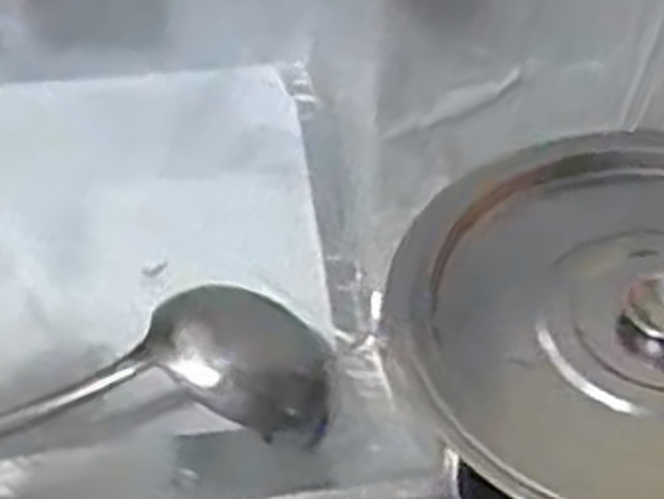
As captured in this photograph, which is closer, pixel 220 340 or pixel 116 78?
pixel 220 340

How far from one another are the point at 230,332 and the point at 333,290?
8.9 centimetres

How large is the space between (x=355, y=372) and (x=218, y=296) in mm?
74

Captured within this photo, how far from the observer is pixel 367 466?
1.666ft

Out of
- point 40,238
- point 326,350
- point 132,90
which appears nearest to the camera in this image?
point 326,350

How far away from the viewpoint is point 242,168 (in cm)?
66.9

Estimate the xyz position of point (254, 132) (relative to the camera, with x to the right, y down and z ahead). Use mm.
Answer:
(-46, -69, 688)

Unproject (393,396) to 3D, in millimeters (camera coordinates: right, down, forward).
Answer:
(29, 68, 542)

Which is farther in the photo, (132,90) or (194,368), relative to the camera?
(132,90)

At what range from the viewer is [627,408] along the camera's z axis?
0.397 metres

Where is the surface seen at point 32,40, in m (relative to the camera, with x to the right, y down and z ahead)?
(-0.175, -0.122, 0.690)

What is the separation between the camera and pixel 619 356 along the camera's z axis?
0.419 m

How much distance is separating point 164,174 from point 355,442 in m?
0.228

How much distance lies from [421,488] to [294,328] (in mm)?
98

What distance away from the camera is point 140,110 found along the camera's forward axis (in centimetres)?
70.3

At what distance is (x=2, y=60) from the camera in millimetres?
705

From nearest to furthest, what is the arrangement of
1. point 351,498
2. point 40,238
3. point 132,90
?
point 351,498 < point 40,238 < point 132,90

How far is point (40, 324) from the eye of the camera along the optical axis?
0.590 meters

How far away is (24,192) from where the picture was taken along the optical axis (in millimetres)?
658

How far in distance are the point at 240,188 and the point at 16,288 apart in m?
0.132

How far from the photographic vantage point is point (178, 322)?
52.6 centimetres

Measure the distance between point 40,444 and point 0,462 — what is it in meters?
0.021

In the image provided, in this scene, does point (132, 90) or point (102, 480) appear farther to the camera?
point (132, 90)
